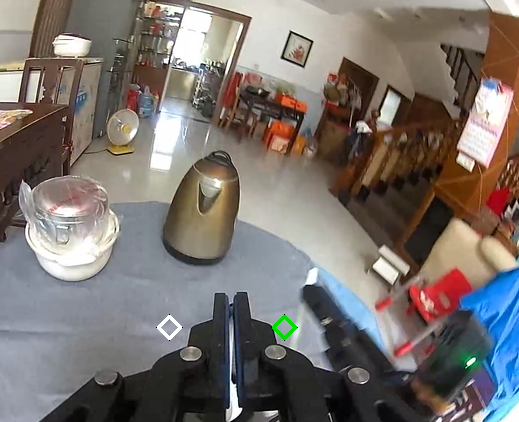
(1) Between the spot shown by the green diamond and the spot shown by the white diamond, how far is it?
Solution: 21.6 centimetres
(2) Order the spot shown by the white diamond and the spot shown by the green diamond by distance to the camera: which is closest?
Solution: Pretty sure it's the spot shown by the white diamond.
